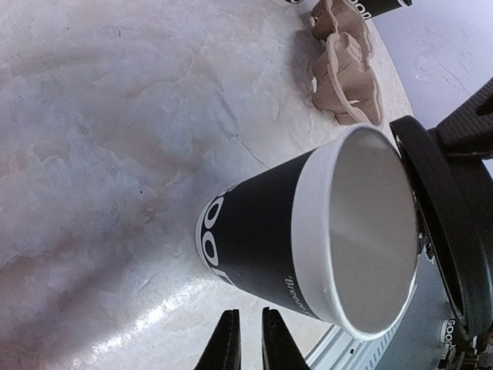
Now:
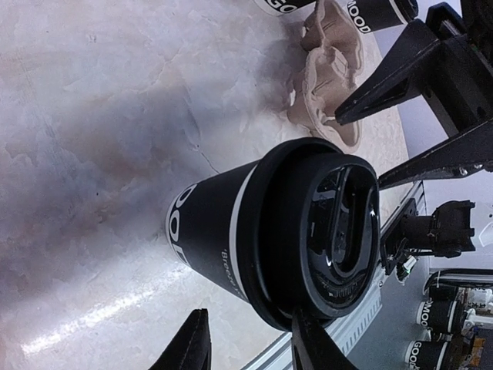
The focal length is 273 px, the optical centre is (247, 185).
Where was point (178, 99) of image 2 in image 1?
[211, 89]
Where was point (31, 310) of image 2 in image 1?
[77, 329]
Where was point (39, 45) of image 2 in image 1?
[61, 41]
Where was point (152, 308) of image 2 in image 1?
[209, 310]
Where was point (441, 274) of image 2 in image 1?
hidden
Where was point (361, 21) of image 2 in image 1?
[362, 8]
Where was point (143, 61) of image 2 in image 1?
[171, 53]
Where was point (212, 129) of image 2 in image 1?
[247, 118]
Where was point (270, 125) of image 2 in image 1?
[299, 111]
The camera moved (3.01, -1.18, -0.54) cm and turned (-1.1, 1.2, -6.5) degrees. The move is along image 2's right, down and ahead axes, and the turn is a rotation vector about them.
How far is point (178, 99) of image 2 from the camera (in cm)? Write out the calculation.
Same point in image 1: (211, 89)
Lens distortion: too large to triangulate
Depth ≈ 19.5 cm
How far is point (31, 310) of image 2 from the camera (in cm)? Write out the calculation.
Same point in image 1: (77, 329)
Lens distortion: too large to triangulate
Depth ≈ 11.8 cm
